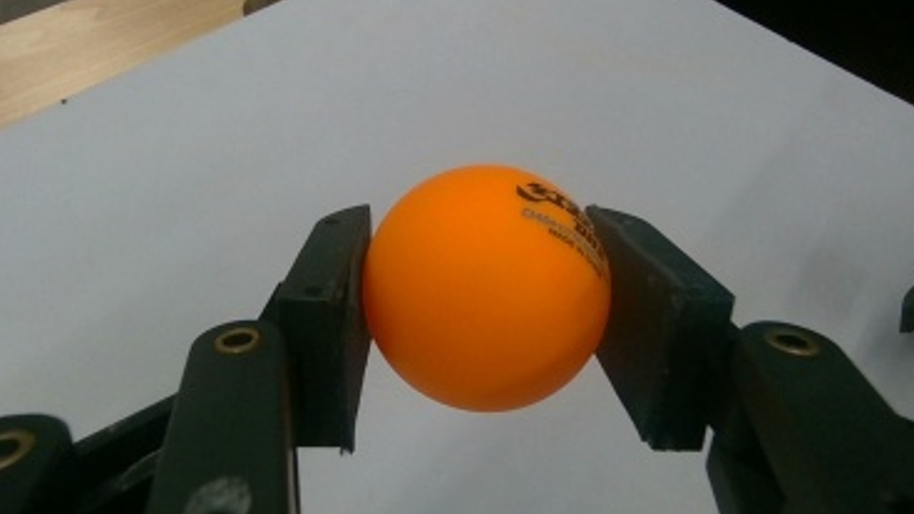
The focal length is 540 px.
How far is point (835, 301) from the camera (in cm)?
26.7
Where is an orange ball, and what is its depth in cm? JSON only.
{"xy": [485, 264], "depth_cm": 8.1}
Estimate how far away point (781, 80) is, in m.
0.36
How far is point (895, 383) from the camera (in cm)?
24.6
